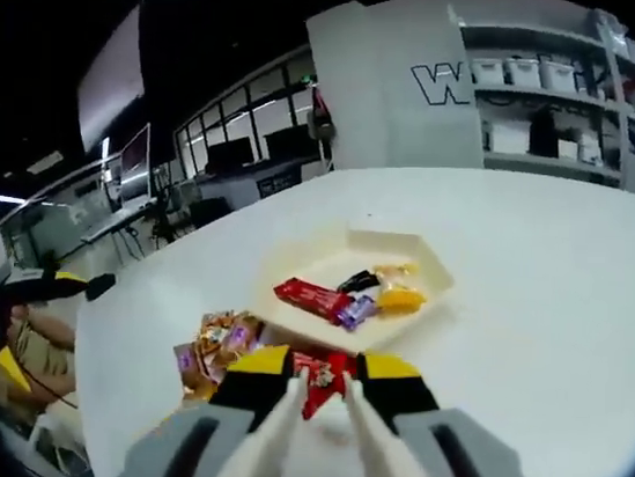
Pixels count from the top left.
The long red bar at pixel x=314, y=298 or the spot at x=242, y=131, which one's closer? long red bar at pixel x=314, y=298
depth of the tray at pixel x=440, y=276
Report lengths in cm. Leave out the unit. 22.3
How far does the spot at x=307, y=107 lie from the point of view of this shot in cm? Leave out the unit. 323.0
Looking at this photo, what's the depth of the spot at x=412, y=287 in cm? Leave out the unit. 24.2
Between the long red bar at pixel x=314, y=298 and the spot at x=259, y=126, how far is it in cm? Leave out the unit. 423.9
